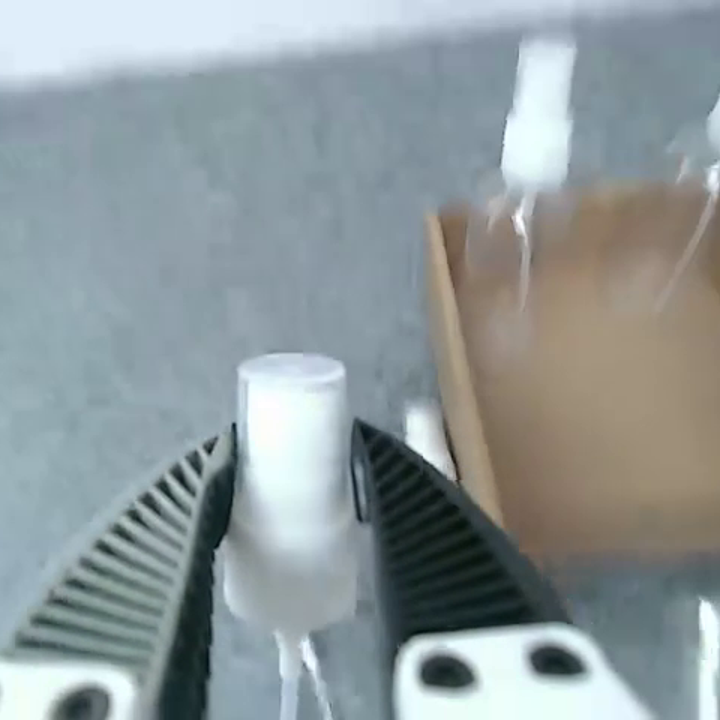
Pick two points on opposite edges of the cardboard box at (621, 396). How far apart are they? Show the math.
Real size ≈ 18.0 cm
Edge pixels: (613, 187), (627, 550)
Size in the image = √((627 - 613)² + (550 - 187)²) = 363 px
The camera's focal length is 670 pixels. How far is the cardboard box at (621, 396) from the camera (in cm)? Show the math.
Depth = focal length · real size / size in the image = 670 · 18.0 / 363 = 33.2 cm
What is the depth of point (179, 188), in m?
0.44
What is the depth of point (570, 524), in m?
0.32
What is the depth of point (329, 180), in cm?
43.5
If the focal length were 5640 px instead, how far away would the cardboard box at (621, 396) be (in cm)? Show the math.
Depth = focal length · real size / size in the image = 5640 · 18.0 / 363 = 279.7 cm
